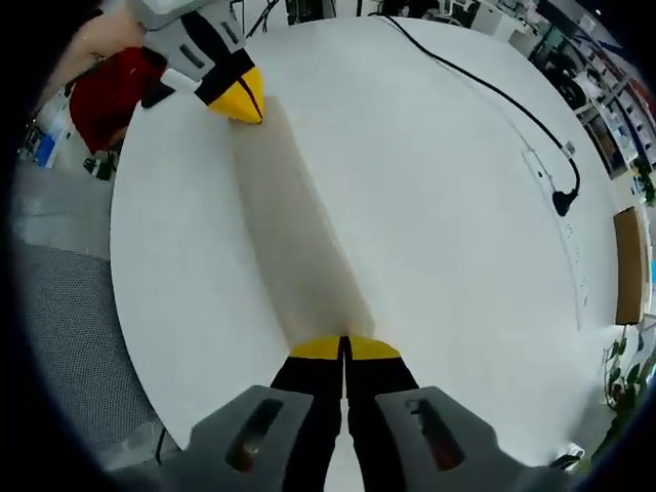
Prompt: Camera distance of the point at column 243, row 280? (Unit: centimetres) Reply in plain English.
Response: Close to 16.3 centimeters.

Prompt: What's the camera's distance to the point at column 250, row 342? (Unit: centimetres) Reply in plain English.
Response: The point at column 250, row 342 sits about 15.2 centimeters away.

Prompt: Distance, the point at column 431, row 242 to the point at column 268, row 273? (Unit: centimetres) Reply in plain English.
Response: They're about 13.6 centimeters apart.

